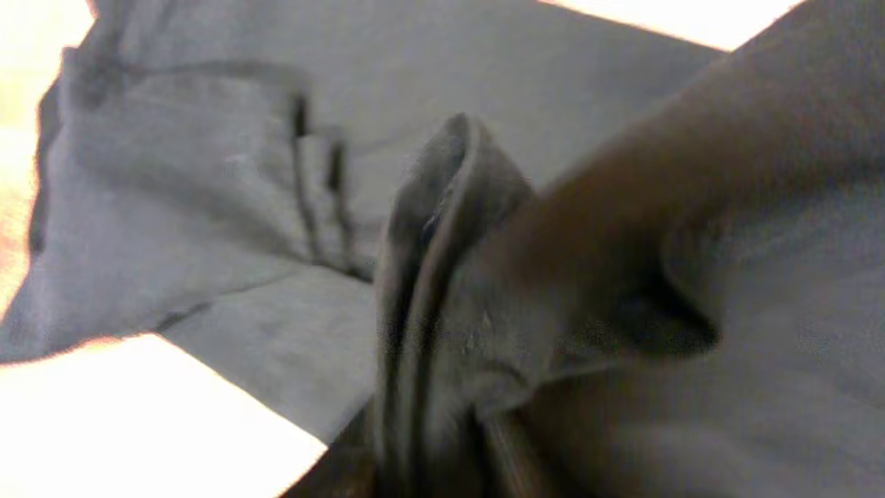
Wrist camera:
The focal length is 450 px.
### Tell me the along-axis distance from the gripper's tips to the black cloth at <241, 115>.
5.3 inches

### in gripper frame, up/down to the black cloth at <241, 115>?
up 1.6 inches

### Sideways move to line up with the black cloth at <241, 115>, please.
left 3.5 inches

